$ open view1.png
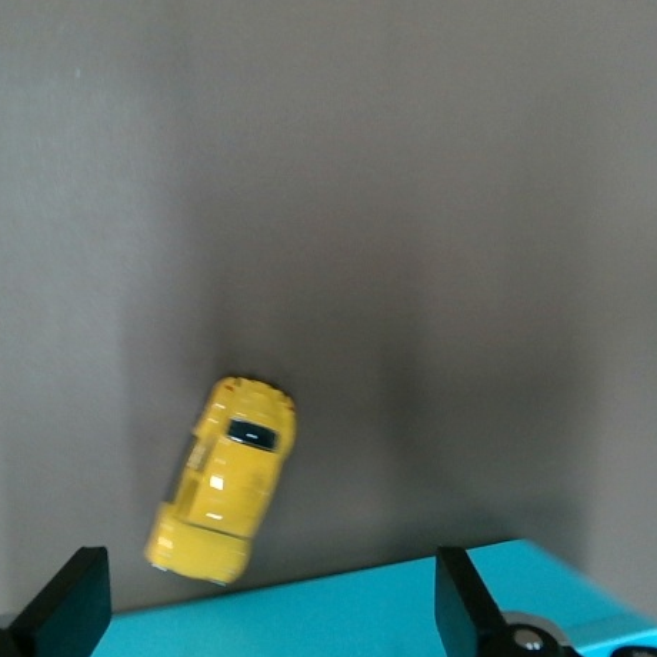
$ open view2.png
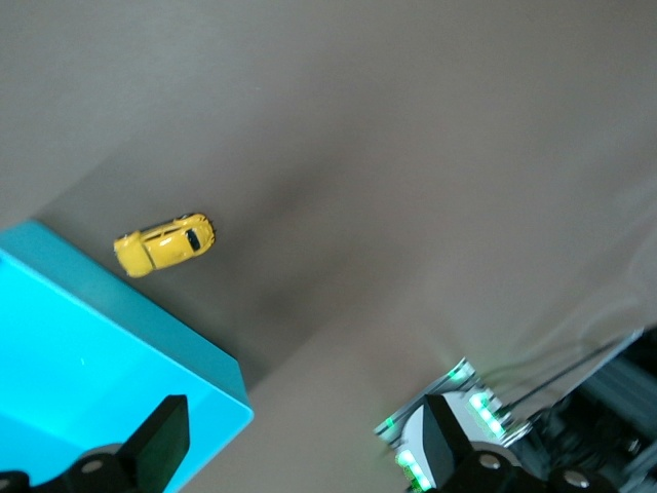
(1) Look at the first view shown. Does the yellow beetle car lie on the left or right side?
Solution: left
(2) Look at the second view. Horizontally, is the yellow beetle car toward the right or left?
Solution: left
